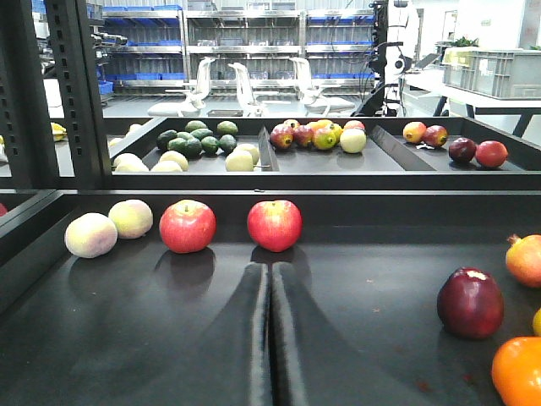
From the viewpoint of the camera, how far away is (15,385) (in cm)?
46.5

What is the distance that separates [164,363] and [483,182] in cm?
76.9

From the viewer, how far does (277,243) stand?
726 millimetres

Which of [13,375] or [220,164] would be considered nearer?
[13,375]

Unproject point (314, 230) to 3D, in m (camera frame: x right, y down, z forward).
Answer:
(0.094, 0.081, 0.839)

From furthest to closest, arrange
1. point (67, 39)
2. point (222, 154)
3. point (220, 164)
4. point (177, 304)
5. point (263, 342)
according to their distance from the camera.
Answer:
1. point (222, 154)
2. point (220, 164)
3. point (67, 39)
4. point (177, 304)
5. point (263, 342)

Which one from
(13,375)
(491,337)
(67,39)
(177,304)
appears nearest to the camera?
(13,375)

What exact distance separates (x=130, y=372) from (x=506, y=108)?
79.87 inches

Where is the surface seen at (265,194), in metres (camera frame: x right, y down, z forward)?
(-0.005, 0.008, 0.836)

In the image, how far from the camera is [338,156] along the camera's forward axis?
4.373 feet

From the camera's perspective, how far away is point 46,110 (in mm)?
897

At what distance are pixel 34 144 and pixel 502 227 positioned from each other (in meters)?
0.97

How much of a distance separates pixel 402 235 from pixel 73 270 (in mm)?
593

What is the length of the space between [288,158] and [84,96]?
2.113ft

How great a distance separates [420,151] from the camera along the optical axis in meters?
1.38

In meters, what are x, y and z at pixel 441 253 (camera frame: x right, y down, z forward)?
(0.309, 0.112, 0.745)

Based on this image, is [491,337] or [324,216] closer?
[491,337]

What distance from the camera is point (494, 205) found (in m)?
0.83

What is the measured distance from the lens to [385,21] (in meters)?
2.23

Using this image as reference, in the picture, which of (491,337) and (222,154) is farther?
(222,154)

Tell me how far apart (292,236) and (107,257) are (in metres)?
0.33

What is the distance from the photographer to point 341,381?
0.06 metres

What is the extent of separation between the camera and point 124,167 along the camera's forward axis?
1000 mm
